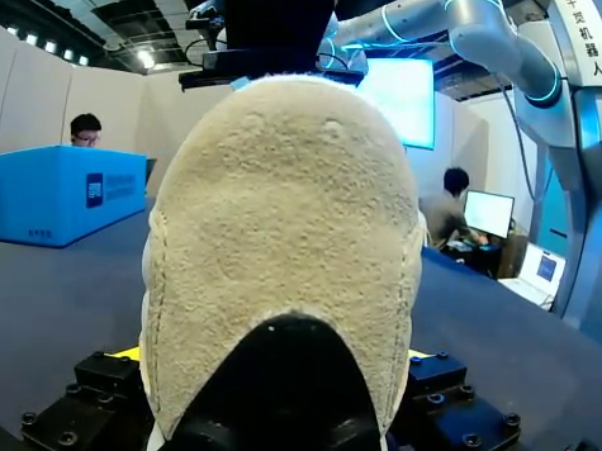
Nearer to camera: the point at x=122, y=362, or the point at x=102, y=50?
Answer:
point at x=122, y=362
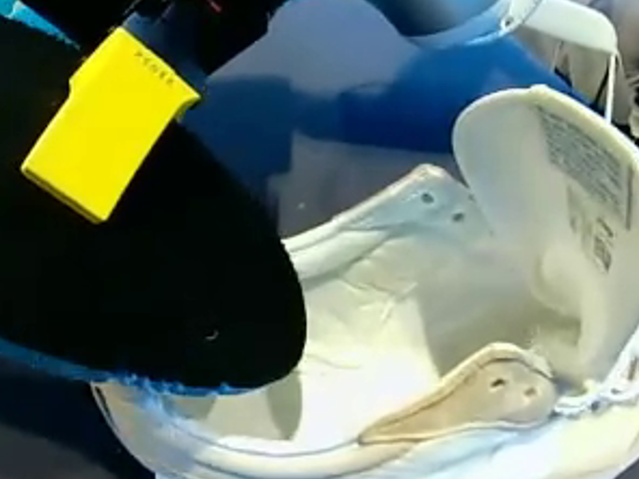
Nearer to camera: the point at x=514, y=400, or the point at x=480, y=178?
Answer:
point at x=514, y=400
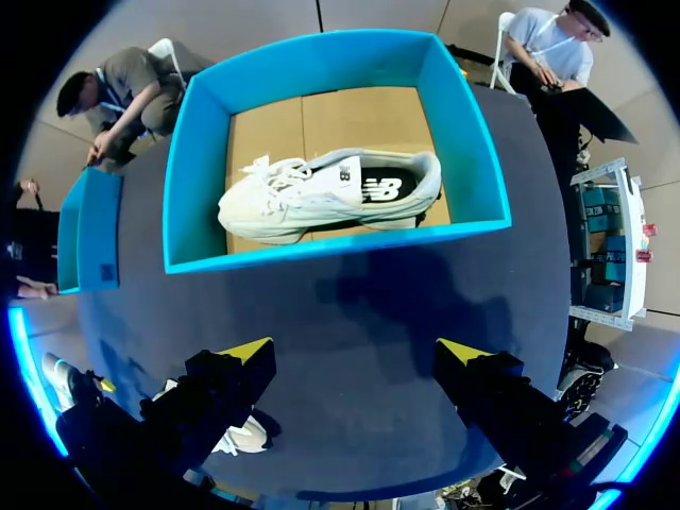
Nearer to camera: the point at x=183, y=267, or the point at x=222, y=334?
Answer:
point at x=183, y=267
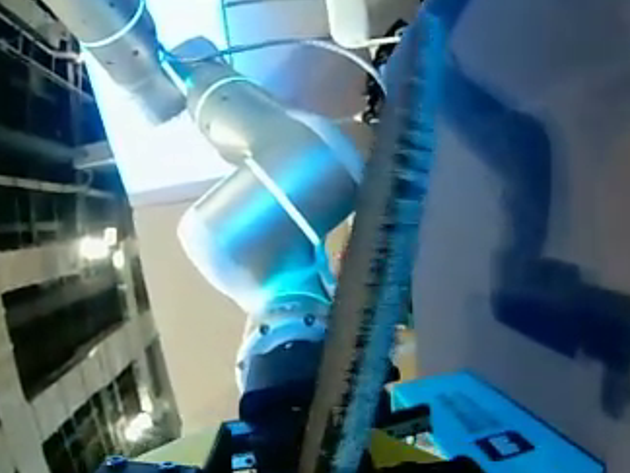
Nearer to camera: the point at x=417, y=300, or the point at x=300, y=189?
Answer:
point at x=300, y=189
